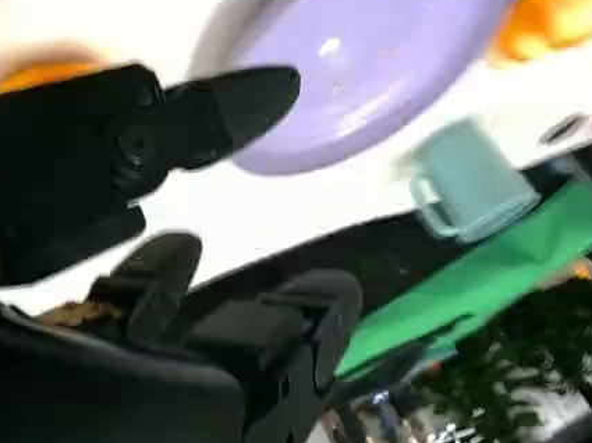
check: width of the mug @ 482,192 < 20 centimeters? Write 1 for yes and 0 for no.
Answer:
1
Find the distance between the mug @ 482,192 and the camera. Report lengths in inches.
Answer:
Somewhere near 19.7 inches.
